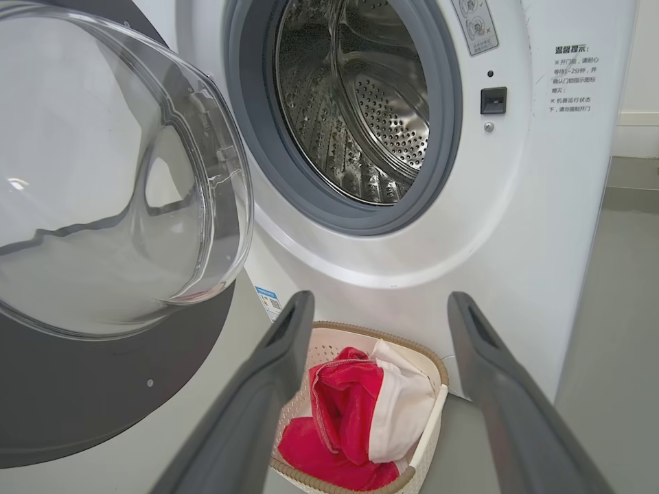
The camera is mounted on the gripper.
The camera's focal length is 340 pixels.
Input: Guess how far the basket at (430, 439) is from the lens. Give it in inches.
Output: 15
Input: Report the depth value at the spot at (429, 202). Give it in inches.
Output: 16
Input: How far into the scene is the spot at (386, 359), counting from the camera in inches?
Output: 20
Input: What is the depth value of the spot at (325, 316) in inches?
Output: 26
